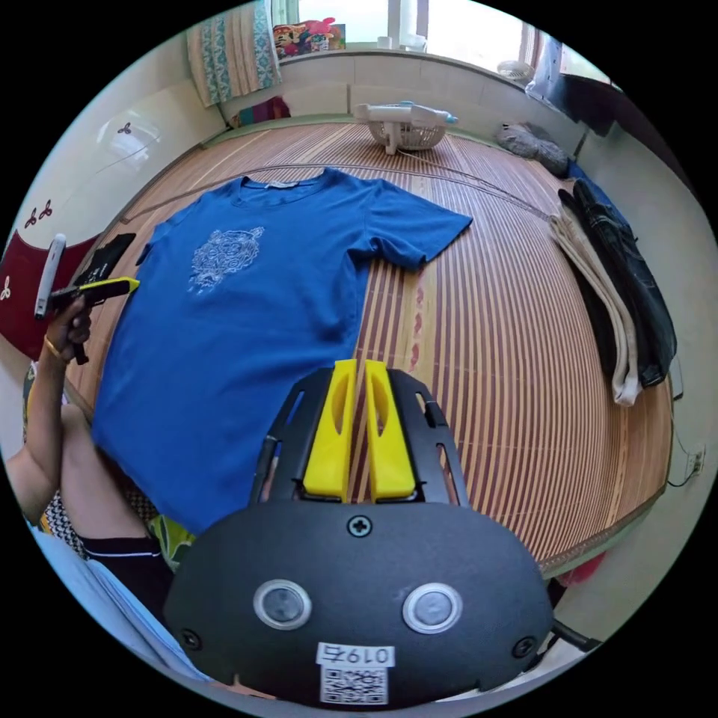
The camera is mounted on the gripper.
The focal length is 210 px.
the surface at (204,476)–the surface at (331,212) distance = 0.583 m
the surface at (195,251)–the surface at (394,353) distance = 0.545 m
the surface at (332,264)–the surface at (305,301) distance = 0.088 m
